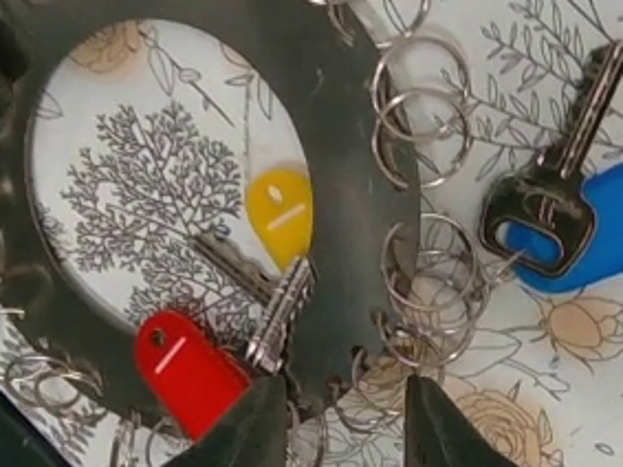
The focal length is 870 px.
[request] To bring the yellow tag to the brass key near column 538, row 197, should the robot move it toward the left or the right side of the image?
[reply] right
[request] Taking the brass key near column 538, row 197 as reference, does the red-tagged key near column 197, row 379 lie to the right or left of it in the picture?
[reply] left
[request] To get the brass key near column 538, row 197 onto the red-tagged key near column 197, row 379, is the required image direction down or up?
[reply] down
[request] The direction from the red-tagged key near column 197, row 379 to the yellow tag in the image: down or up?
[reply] up
